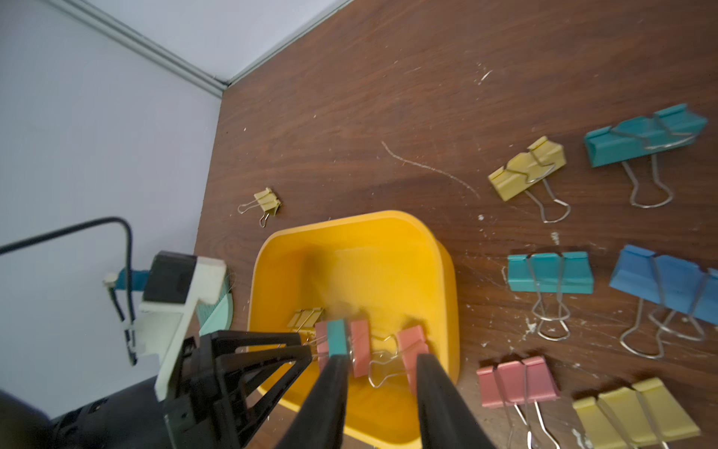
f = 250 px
[request] How wide must the gripper open to fit around the teal clip at [577, 279], in cm?
[reply] 2.8
[request] Let me check the distance from the yellow clip at [656, 407] to the teal clip at [577, 279]. Use cm.
[reply] 7.7
[request] distance camera the teal clip at [577, 279]
Use cm.
[reply] 17.2
